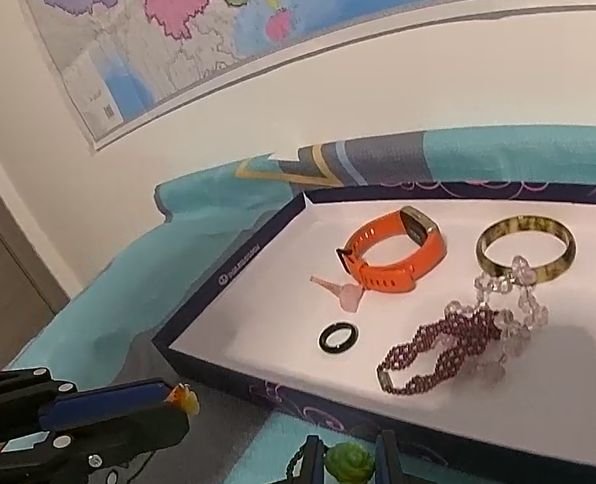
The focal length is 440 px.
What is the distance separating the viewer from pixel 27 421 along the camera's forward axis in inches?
5.95

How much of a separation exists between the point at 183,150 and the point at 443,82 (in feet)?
1.259

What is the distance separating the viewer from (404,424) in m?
0.145

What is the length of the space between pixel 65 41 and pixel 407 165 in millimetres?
605

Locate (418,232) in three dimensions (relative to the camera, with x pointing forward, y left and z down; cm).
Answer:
(27.7, -7.8, -0.8)

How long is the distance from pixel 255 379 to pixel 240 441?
1.56 inches

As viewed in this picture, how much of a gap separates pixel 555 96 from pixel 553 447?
0.260 metres

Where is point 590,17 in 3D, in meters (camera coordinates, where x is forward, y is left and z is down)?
(0.227, -0.193, -0.175)

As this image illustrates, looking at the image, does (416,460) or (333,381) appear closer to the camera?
(416,460)

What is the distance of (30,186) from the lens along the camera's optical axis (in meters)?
1.125

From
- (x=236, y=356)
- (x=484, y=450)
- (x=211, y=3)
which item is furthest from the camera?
(x=211, y=3)

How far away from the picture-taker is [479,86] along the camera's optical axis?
31.4cm

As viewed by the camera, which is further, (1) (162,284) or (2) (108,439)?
(1) (162,284)

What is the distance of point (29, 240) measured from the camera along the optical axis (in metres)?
1.288

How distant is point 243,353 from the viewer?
26.8 cm

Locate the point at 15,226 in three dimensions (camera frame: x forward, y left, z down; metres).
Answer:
(1.251, 0.950, -0.108)

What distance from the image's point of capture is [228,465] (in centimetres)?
19.8

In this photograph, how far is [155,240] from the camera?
55.3cm

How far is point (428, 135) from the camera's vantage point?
354mm

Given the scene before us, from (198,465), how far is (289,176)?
330 mm

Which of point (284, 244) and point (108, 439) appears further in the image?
point (284, 244)

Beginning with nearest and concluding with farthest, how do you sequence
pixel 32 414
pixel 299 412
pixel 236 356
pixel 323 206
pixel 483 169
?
pixel 32 414 → pixel 299 412 → pixel 236 356 → pixel 483 169 → pixel 323 206

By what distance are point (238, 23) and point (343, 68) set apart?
0.423ft
